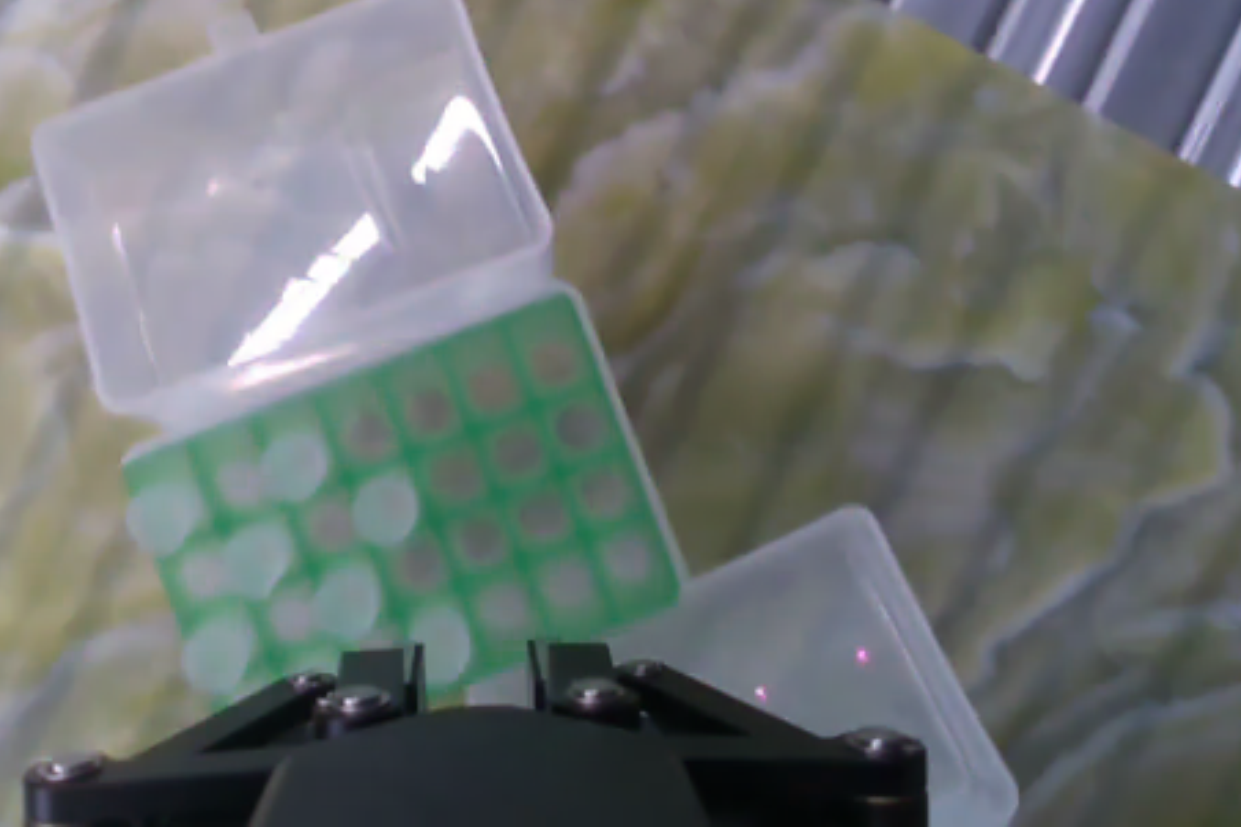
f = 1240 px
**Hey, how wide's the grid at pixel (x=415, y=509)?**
Roughly 8.2 centimetres

